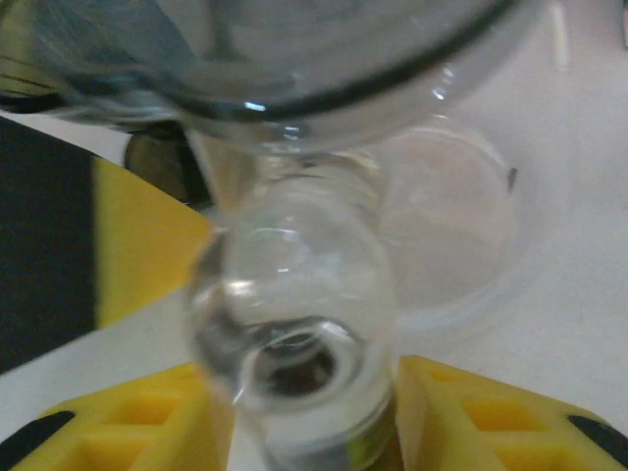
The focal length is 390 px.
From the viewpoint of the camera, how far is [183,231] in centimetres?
10.0

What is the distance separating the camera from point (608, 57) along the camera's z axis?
0.498ft

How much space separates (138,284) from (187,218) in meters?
0.02

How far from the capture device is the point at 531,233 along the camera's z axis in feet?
0.44

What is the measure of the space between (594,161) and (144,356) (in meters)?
0.19

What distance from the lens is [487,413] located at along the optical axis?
2.81 inches

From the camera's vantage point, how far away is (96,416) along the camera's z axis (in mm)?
63

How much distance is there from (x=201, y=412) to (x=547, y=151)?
0.15 metres

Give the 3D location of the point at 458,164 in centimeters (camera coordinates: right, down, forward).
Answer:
(5.9, -2.8, 15.3)

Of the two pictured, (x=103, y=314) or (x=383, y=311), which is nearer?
(x=103, y=314)

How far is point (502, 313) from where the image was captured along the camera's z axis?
128mm

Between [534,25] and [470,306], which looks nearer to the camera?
[470,306]

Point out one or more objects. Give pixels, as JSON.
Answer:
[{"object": "dripper", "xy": [295, 286]}]

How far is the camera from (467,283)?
135mm

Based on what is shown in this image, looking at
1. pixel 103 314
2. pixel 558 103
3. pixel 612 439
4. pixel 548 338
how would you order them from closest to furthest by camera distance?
pixel 612 439
pixel 103 314
pixel 548 338
pixel 558 103

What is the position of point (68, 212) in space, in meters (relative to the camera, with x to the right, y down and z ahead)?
(-0.049, -0.005, 0.077)

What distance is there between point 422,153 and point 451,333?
0.242 ft

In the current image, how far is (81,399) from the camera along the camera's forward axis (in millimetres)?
68
